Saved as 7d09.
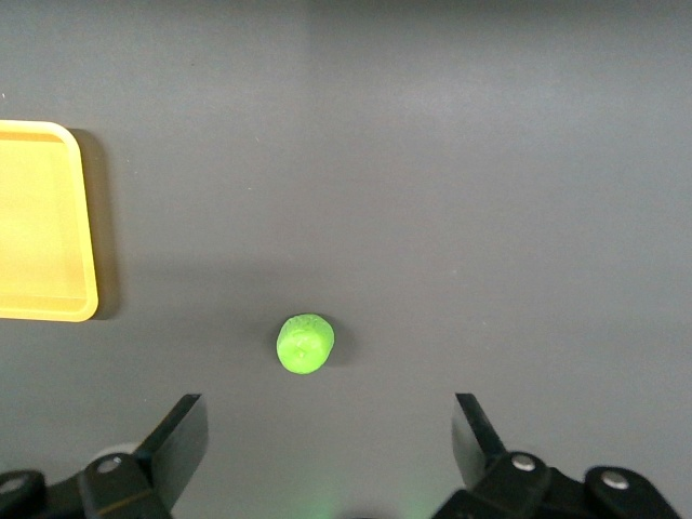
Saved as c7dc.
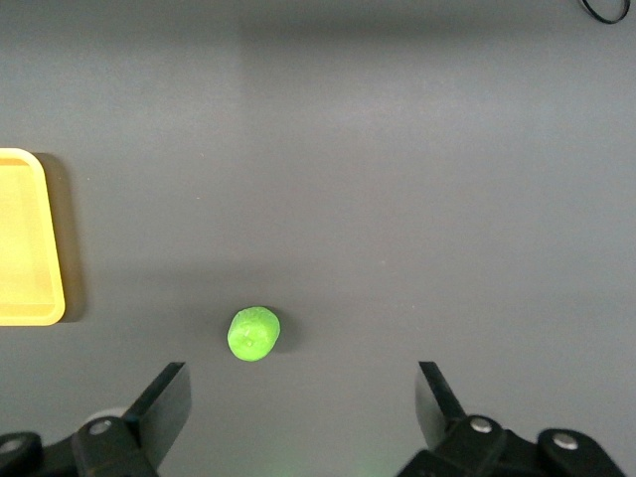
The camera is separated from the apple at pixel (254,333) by 54.3 centimeters.
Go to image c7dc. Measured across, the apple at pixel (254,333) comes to 6.9 centimeters.
